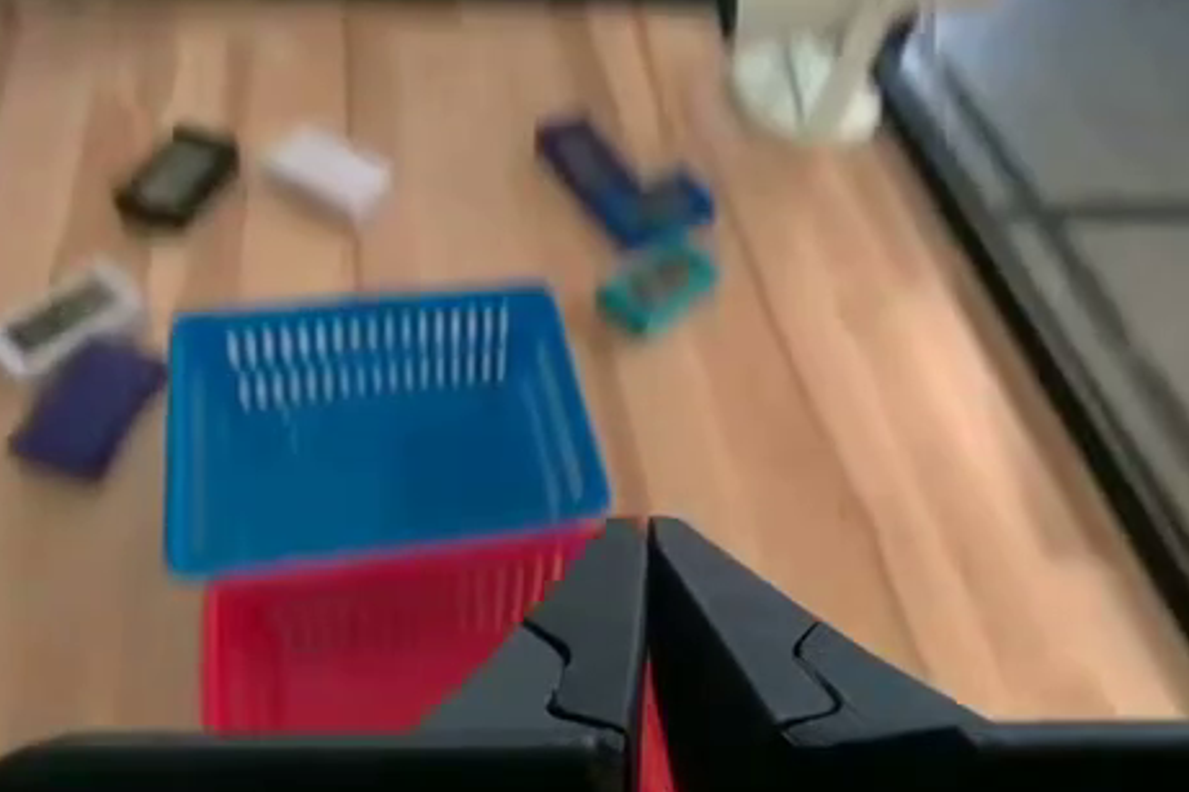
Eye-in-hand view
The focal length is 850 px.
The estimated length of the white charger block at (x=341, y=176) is 0.064 m.
